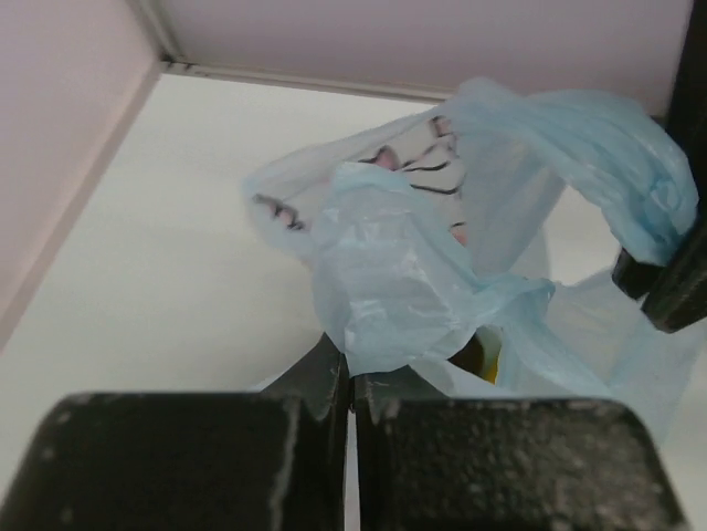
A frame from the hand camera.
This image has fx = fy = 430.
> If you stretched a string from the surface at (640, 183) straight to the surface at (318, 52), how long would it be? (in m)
0.556
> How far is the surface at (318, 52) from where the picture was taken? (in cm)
59.5
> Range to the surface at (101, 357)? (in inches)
16.7
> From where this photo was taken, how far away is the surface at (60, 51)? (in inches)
19.0
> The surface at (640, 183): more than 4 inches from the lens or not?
yes
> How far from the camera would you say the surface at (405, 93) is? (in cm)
57.5
